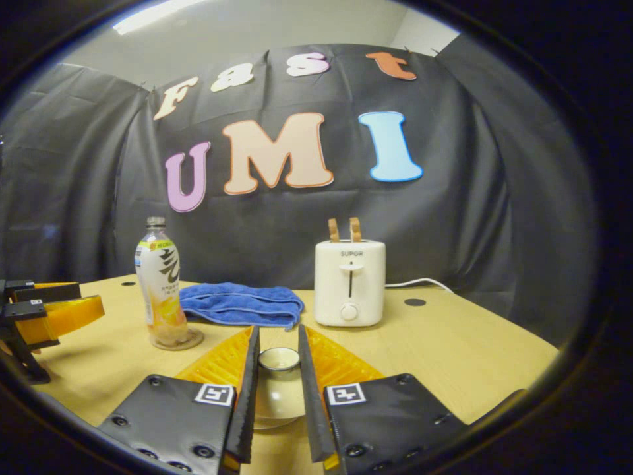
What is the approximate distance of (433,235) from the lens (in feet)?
1.901

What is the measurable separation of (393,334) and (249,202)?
2.007ft

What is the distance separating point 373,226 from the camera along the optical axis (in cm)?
63.7

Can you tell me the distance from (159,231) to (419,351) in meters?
0.418

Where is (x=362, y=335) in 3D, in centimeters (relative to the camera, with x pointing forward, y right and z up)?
(32.7, 8.5, -18.9)

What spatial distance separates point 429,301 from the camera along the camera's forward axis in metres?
0.477

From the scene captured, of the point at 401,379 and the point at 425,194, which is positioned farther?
the point at 425,194

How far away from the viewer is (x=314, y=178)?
66.7 centimetres

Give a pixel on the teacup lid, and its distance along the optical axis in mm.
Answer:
(278,380), 99 mm

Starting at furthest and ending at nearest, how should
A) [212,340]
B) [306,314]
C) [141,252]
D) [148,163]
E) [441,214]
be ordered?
[148,163]
[441,214]
[306,314]
[212,340]
[141,252]

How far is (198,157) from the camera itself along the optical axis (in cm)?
69.5

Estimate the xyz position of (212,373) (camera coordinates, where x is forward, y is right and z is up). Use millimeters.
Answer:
(71, -45, -72)

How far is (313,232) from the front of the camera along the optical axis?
2.213ft

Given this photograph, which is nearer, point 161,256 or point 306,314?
point 161,256

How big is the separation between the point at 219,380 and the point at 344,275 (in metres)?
0.302

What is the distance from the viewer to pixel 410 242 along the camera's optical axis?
23.66 inches

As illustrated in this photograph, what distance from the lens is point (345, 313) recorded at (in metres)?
0.344

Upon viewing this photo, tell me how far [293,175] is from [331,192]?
0.142 metres
